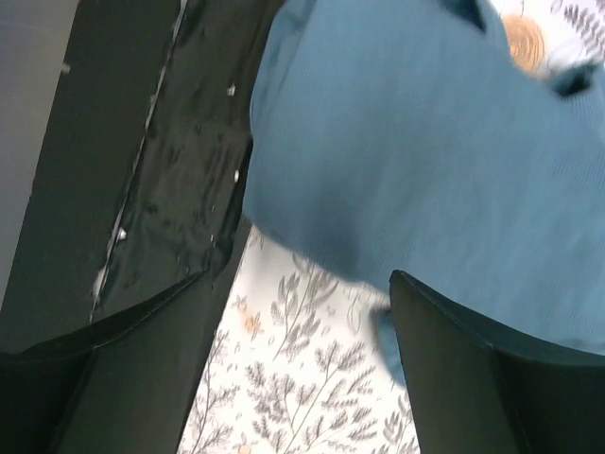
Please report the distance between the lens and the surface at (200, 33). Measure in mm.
215
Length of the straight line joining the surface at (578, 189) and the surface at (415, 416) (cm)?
13.3
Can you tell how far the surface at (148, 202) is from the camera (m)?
0.230
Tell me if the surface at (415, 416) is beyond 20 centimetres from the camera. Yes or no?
no
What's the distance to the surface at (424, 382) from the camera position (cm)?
10.7
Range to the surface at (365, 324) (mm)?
248
